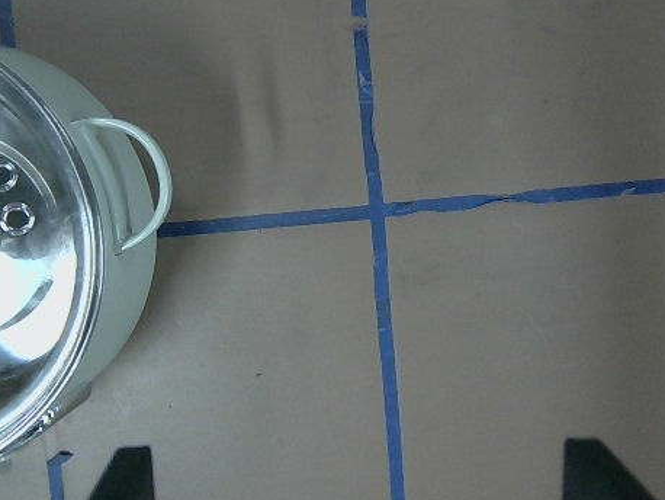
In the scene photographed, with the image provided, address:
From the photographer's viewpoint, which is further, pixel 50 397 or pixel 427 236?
pixel 427 236

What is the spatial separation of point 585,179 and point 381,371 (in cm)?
19.7

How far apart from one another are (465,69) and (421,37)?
37mm

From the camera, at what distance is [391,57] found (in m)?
0.461

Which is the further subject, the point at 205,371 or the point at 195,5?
the point at 205,371

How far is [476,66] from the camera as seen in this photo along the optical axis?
0.464 metres

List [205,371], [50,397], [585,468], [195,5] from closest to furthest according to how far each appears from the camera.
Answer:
1. [585,468]
2. [50,397]
3. [195,5]
4. [205,371]

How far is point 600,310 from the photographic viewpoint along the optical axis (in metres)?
0.490

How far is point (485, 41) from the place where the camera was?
1.518ft

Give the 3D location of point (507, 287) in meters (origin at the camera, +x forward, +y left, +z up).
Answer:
(0.485, -0.123, -0.026)

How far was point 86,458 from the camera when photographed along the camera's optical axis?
48.6 cm

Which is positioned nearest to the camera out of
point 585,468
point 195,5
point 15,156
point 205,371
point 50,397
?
point 585,468

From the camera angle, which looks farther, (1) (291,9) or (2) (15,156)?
(1) (291,9)

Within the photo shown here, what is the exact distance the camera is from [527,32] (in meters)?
0.463

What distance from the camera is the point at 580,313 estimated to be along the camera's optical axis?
1.607 ft

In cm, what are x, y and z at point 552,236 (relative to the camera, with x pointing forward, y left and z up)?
(48.2, -15.4, 1.0)

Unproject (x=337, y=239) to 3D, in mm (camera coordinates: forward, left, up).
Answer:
(475, -3, 8)

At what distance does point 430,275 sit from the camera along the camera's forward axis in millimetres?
481

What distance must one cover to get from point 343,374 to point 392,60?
22.3 cm

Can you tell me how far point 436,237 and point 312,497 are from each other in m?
0.208

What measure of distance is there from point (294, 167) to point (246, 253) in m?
0.069

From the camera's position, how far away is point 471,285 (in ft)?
1.587

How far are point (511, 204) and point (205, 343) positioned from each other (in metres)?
0.237
